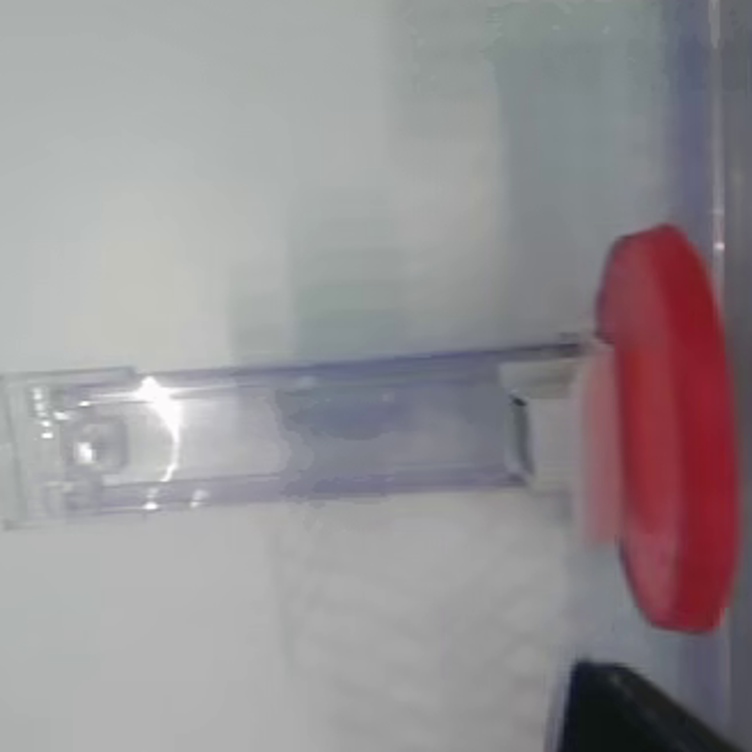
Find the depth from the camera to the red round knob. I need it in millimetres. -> 209 millimeters
